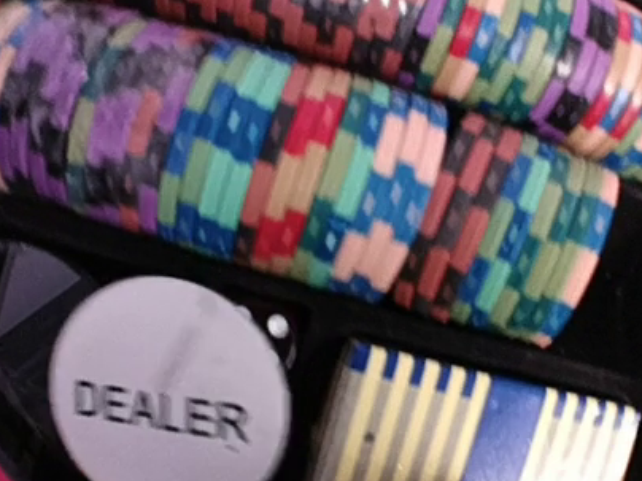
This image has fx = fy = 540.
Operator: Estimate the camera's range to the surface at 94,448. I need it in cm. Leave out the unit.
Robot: 8.9
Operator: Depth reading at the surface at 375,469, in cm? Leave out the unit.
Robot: 9.0
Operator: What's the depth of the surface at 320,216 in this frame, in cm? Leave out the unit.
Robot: 8.2
